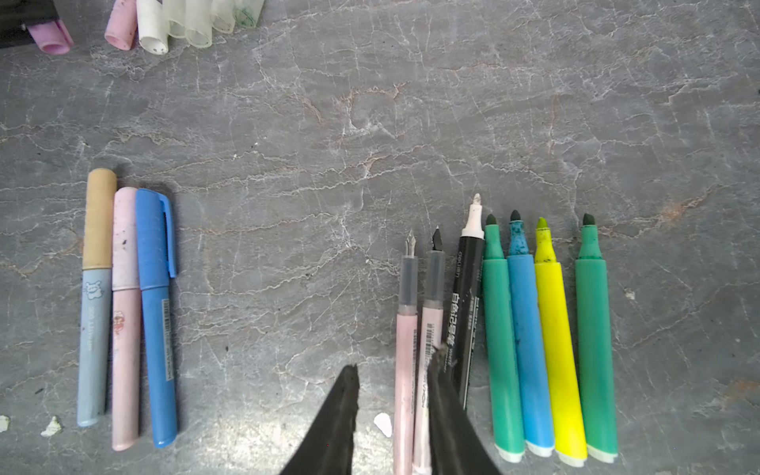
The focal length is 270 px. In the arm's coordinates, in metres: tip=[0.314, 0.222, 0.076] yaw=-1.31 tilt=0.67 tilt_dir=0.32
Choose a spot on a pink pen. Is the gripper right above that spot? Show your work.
Pink pen: pixel (125, 396)
Where the gripper would land: (392, 345)
Offset right in the image ≈ -0.148 m
Offset up in the image ≈ -0.024 m
Image right, in the arm's axes = (cos(yaw), sin(yaw)) = (cos(-1.31), sin(-1.31)) = (0.258, -0.966)
Image up, in the arm's axes = (-sin(yaw), cos(yaw)) = (0.966, 0.258)
Move = offset right × image right + offset up × image up = -0.148 × (0.258, -0.966) + (-0.024) × (0.966, 0.258) = (-0.061, 0.137) m
New position = tip + move = (0.314, 0.222) + (-0.061, 0.137) = (0.253, 0.359) m
Length of the move = √((-0.061)² + 0.137²) = 0.150 m
Lined up (within 0.02 m)? 0.150 ≥ 0.02, so no
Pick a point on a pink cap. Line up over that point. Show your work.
Pink cap: pixel (125, 279)
Where the gripper would land: (392, 345)
Offset right in the image ≈ -0.154 m
Offset up in the image ≈ 0.036 m
Image right, in the arm's axes = (cos(yaw), sin(yaw)) = (cos(-1.31), sin(-1.31)) = (0.258, -0.966)
Image up, in the arm's axes = (-sin(yaw), cos(yaw)) = (0.966, 0.258)
Move = offset right × image right + offset up × image up = -0.154 × (0.258, -0.966) + 0.036 × (0.966, 0.258) = (-0.005, 0.158) m
New position = tip + move = (0.314, 0.222) + (-0.005, 0.158) = (0.309, 0.380) m
Length of the move = √((-0.005)² + 0.158²) = 0.158 m
Lined up before moving (within 0.02 m)? 0.158 ≥ 0.02, so no
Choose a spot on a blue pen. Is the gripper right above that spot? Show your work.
Blue pen: pixel (156, 264)
Where the gripper would land: (392, 345)
Offset right in the image ≈ -0.138 m
Offset up in the image ≈ 0.044 m
Image right, in the arm's axes = (cos(yaw), sin(yaw)) = (cos(-1.31), sin(-1.31)) = (0.258, -0.966)
Image up, in the arm's axes = (-sin(yaw), cos(yaw)) = (0.966, 0.258)
Move = offset right × image right + offset up × image up = -0.138 × (0.258, -0.966) + 0.044 × (0.966, 0.258) = (0.007, 0.145) m
New position = tip + move = (0.314, 0.222) + (0.007, 0.145) = (0.321, 0.367) m
Length of the move = √(0.007² + 0.145²) = 0.145 m
Lined up (within 0.02 m)? 0.145 ≥ 0.02, so no
